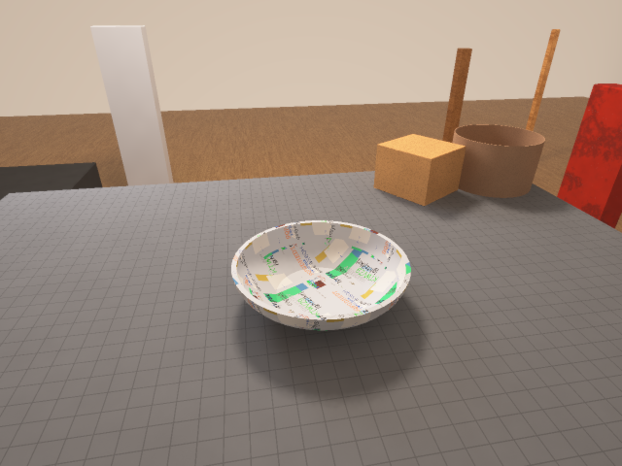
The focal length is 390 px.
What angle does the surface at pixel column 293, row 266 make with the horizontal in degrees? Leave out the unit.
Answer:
29
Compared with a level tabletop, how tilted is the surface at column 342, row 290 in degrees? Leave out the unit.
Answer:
0
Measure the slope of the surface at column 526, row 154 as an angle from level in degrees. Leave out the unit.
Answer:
90
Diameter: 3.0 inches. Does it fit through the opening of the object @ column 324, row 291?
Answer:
yes
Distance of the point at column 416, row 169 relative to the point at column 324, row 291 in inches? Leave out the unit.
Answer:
11.3
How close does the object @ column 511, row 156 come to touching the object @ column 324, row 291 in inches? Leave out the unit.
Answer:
11.3
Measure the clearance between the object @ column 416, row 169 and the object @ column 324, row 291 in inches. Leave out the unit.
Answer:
7.5
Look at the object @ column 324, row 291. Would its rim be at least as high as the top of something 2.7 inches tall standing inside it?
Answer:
no
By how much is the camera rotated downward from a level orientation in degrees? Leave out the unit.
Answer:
29
